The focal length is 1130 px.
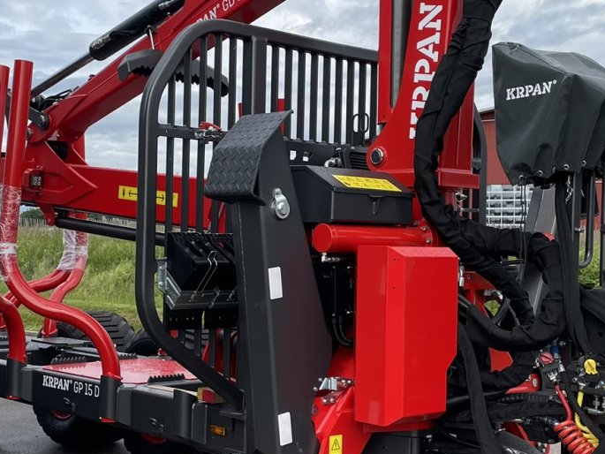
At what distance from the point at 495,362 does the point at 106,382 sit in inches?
72.8

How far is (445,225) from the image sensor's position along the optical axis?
4526 millimetres

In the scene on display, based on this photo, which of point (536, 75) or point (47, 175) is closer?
point (536, 75)

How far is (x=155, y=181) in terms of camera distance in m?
4.83

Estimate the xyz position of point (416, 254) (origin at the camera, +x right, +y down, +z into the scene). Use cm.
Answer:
(43, 10, 422)

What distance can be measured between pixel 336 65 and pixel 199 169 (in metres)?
1.11

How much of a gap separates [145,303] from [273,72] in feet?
4.80

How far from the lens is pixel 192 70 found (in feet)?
16.9

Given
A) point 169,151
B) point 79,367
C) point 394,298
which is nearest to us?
point 394,298

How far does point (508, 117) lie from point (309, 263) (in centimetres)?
95

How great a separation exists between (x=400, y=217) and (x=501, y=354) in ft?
2.93

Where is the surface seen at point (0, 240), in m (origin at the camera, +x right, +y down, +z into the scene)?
(-1.65, 0.07, 6.13)

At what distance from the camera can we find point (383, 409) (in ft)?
13.9

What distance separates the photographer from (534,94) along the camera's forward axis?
168 inches

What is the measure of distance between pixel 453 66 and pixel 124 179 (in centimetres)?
237

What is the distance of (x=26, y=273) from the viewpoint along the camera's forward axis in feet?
69.2

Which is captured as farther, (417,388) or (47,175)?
(47,175)

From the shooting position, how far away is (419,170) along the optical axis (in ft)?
15.0

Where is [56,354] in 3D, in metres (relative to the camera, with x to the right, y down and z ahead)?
(-1.47, 0.76, 6.71)

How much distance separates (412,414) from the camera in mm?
4228

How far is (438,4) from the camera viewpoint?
4.80 metres

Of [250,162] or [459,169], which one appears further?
[459,169]

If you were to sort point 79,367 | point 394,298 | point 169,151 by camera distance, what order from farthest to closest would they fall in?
point 79,367, point 169,151, point 394,298
